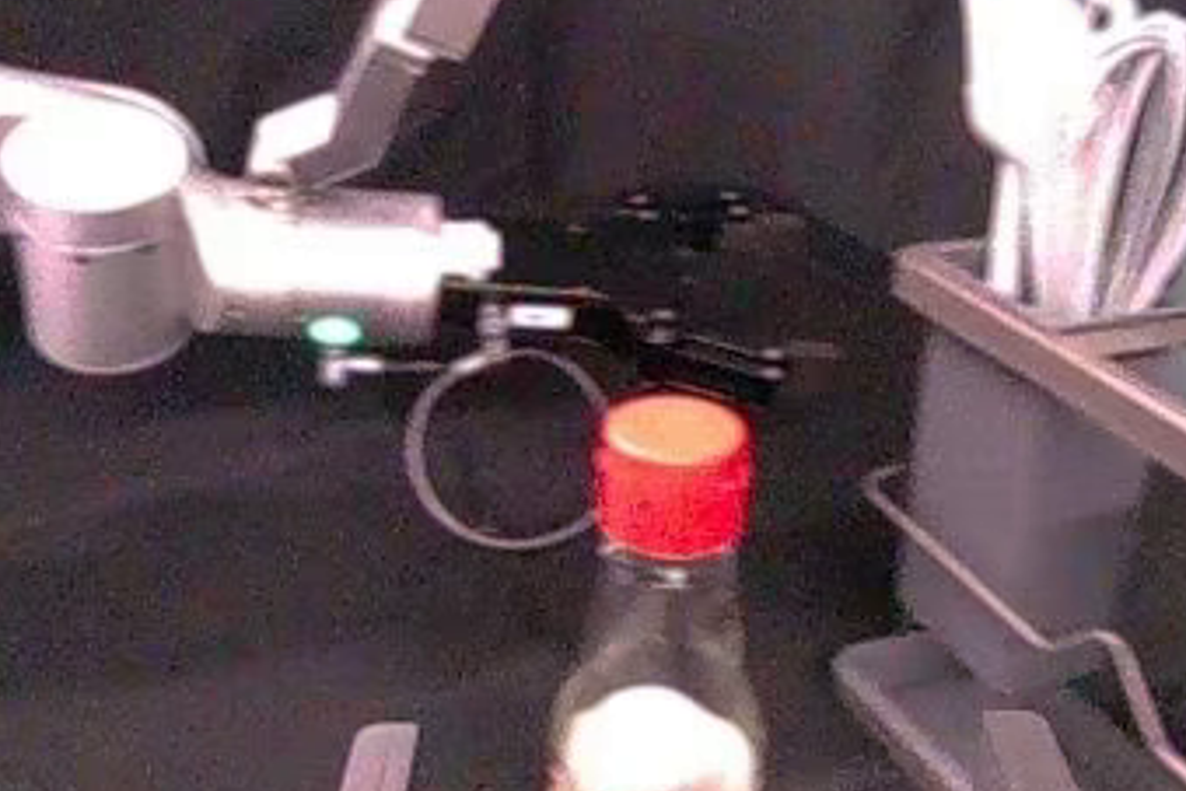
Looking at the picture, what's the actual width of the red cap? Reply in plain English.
I'd estimate 0.030m.
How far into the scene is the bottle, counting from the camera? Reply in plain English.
I'd say 0.284m.
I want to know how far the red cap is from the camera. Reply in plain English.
It's about 0.272m away.
